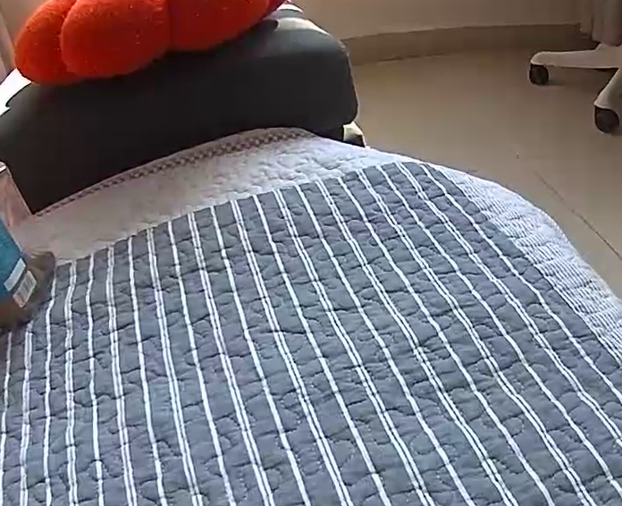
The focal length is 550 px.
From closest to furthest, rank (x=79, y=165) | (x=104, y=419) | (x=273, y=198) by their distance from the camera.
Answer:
(x=104, y=419)
(x=273, y=198)
(x=79, y=165)

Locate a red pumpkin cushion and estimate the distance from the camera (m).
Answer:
[151, 8], 0.539 m

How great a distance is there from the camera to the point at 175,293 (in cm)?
46.0

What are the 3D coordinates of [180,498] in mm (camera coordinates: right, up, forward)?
(-84, -145, 306)

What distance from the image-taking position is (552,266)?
0.416 m

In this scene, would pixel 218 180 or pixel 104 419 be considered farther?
pixel 218 180

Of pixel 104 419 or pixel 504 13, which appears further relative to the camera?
pixel 504 13

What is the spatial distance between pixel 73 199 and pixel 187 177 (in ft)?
0.485

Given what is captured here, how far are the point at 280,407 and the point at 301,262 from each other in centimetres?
14.5

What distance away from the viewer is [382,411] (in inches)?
13.22

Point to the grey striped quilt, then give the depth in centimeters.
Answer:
[330,381], 36.1 centimeters

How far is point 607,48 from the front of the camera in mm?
1317

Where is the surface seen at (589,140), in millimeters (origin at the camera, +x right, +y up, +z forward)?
(633, 288, 1157)

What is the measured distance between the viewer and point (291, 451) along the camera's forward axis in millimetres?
325

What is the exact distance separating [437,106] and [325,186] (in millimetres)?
920

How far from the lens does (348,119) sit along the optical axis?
0.705 metres

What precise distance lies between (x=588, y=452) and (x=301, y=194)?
1.153 ft

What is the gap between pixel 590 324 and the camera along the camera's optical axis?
364 mm

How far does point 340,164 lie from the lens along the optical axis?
57.4cm
